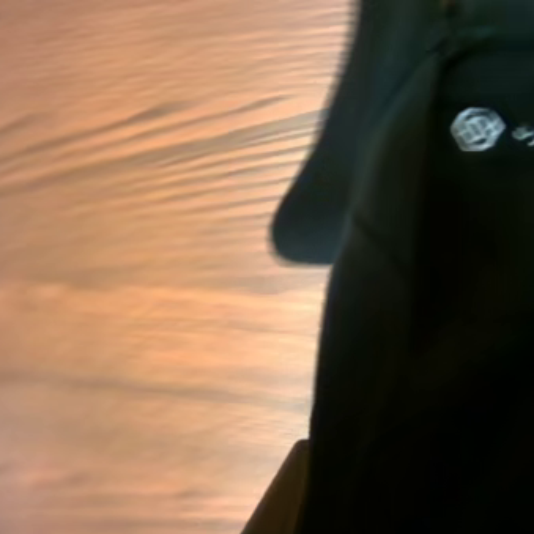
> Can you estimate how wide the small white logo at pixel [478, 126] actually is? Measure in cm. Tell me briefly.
About 2.8 cm.
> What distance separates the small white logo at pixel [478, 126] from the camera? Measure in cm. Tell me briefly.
Around 27.9 cm.
